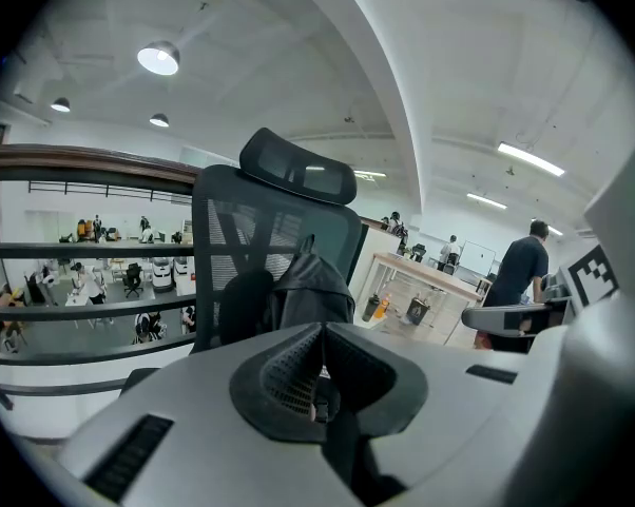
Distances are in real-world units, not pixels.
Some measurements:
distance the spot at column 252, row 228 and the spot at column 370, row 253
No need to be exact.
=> 4 ft
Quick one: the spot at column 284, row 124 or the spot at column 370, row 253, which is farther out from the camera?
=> The spot at column 284, row 124
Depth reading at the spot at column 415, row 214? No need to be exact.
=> 17 ft
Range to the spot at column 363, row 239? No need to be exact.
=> 4 ft
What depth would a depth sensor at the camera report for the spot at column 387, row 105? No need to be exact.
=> 3 ft
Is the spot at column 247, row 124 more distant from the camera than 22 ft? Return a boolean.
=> False
